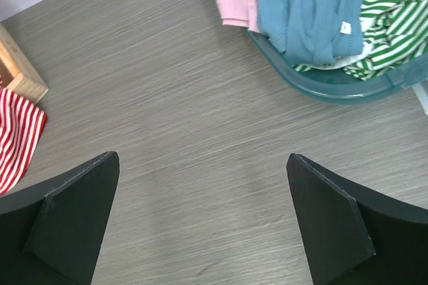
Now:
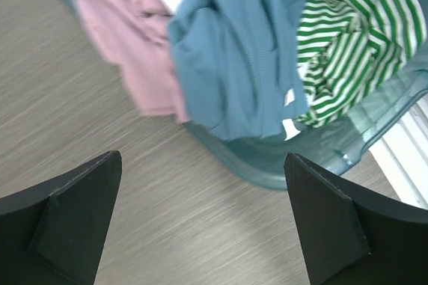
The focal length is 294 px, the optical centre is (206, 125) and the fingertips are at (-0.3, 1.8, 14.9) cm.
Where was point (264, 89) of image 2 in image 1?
[323, 8]
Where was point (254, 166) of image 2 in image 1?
[303, 75]
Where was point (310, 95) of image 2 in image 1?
[369, 44]
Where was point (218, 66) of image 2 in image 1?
out of view
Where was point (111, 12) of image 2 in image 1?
out of view
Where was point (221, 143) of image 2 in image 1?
[280, 53]
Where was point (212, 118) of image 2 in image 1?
[277, 26]
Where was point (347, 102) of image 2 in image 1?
[405, 54]
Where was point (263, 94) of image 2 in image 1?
[321, 12]
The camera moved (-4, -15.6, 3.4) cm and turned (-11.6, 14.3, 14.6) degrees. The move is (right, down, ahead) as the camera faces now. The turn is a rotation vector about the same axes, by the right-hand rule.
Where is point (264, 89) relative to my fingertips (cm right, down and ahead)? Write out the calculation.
Same point in image 1: (323, 8)
Lens distortion: small
Without the rotation = (323, 8) rotated by (11.6, -14.3, -14.6) degrees = (211, -78)
Shift in y = -78 − 89 = -167 px
Pixels from centre = -78 − 125 = -203 px
Depth = (focal length × move down − pixels from centre × move ahead) ÷ shift = (294 × (-15.6) − (-203) × 3.4) ÷ (-167) = (-4586.4 − (-690.2)) ÷ (-167) = -3896.2 ÷ (-167) = 23.3 cm
Right of the camera = (x − centre x) × depth ÷ focal length = (264 − 206) × 23.3 ÷ 294 = 4.6 cm
Down from the camera = (y − centre y) × depth ÷ focal length = (89 − 125) × 23.3 ÷ 294 = -2.9 cm
From the fingertips = (right, down, depth) − fingertips = (4.6, -2.9, 23.3) − (-0.3, 1.8, 14.9) = (4.9, -4.7, 8.4) cm
Would closing now pinch that exact spot? no
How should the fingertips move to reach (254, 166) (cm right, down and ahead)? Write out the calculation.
Same point in image 1: (303, 75)
Lens distortion: small
Without the rotation = (303, 75) rotated by (11.6, -14.3, -14.6) degrees = (207, 0)
Shift in y = 0 − 166 = -166 px
Pixels from centre = 0 − 125 = -125 px
Depth = (focal length × move down − pixels from centre × move ahead) ÷ shift = (294 × (-15.6) − (-125) × 3.4) ÷ (-166) = (-4586.4 − (-425)) ÷ (-166) = -4161.4 ÷ (-166) = 25.1 cm
Right of the camera = (x − centre x) × depth ÷ focal length = (254 − 206) × 25.1 ÷ 294 = 4.1 cm
Down from the camera = (y − centre y) × depth ÷ focal length = (166 − 125) × 25.1 ÷ 294 = 3.5 cm
From the fingertips = (right, down, depth) − fingertips = (4.1, 3.5, 25.1) − (-0.3, 1.8, 14.9) = (4.4, 1.7, 10.2) cm
Would closing now pinch that exact spot? no
